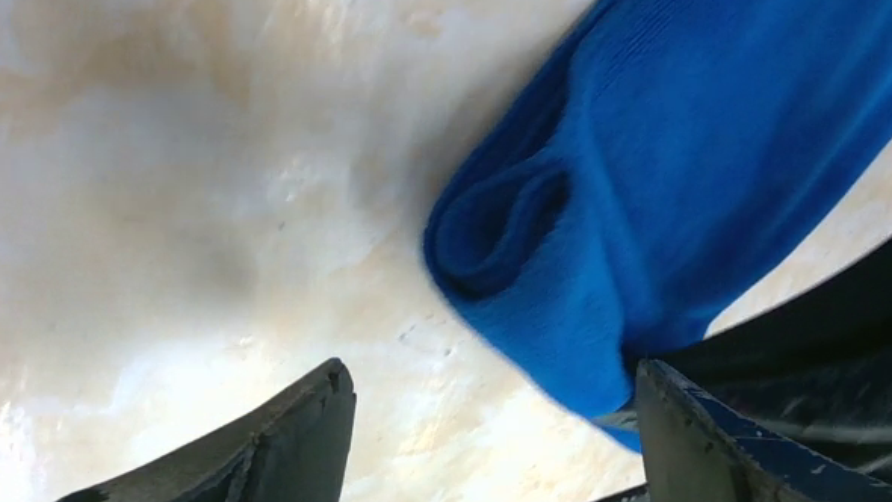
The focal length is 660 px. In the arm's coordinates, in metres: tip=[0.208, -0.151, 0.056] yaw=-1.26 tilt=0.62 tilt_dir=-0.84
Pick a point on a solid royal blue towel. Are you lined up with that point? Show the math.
Solid royal blue towel: pixel (702, 118)
Where the gripper would land if it went straight down: (396, 273)
Offset right in the picture ≈ 0.108 m
Offset up in the picture ≈ 0.025 m
Picture right, in the arm's axes = (cos(yaw), sin(yaw)) = (cos(-1.26), sin(-1.26)) = (0.306, -0.952)
Picture up, in the arm's axes = (-sin(yaw), cos(yaw)) = (0.952, 0.306)
Move = offset right × picture right + offset up × picture up = 0.108 × (0.306, -0.952) + 0.025 × (0.952, 0.306) = (0.057, -0.095) m
Goal = tip + move = (0.208, -0.151) + (0.057, -0.095) = (0.265, -0.246) m
Length of the move = √(0.057² + (-0.095)²) = 0.111 m
Lined up (within 0.02 m)? 0.111 ≥ 0.02, so no
